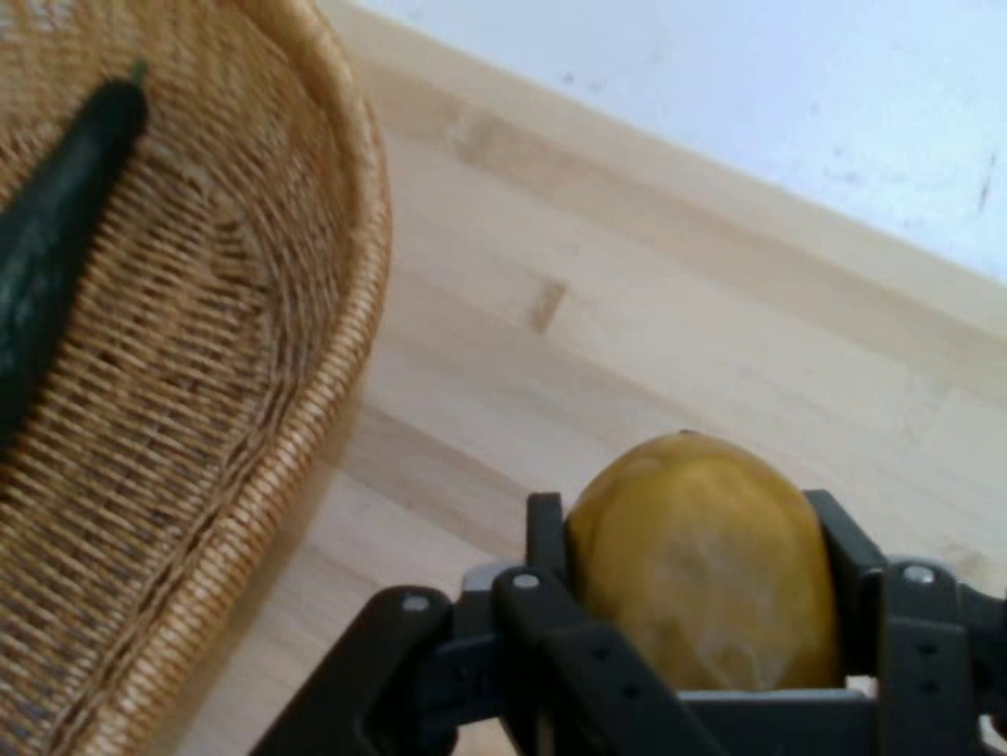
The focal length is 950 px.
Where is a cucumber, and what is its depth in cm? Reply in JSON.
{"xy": [51, 219], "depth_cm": 29.9}
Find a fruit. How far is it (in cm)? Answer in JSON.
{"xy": [697, 547], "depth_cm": 14.9}
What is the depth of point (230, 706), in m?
0.273
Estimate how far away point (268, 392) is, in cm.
30.1
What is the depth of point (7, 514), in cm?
29.2
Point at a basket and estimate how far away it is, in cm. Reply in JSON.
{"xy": [214, 347], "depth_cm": 30.9}
